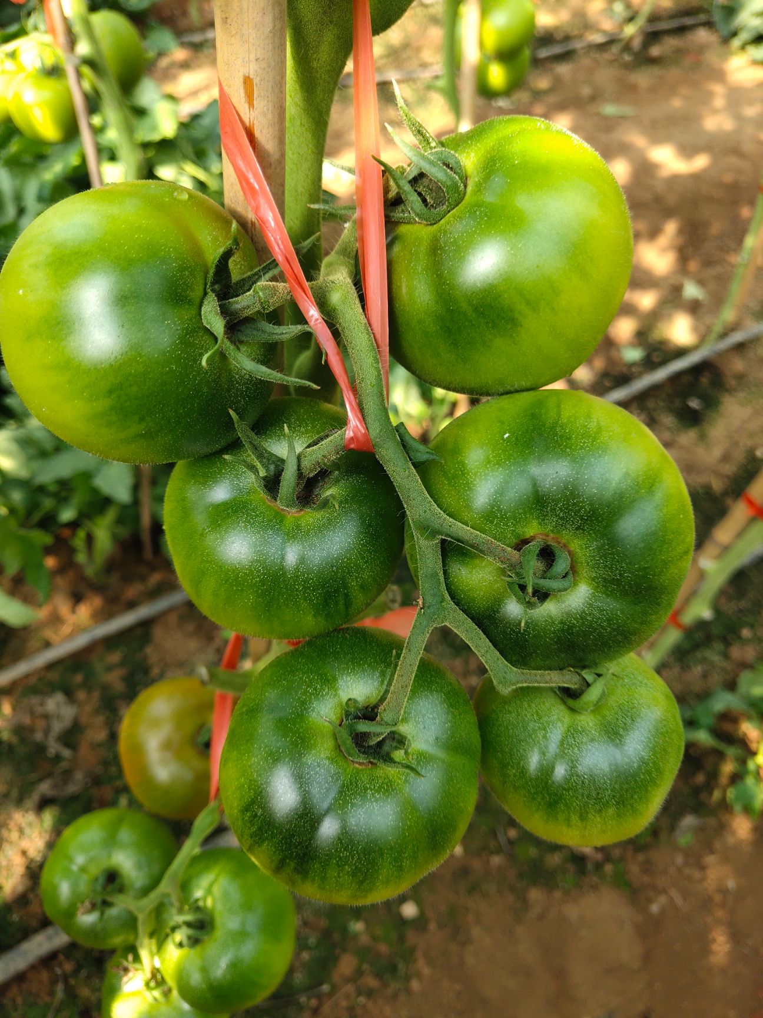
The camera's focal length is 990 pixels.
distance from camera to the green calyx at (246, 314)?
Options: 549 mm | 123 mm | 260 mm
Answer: 260 mm
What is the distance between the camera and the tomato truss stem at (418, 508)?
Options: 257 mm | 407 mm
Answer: 257 mm
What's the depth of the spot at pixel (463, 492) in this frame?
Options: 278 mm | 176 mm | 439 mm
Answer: 278 mm
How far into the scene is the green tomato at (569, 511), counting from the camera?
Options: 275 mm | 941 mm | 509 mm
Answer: 275 mm
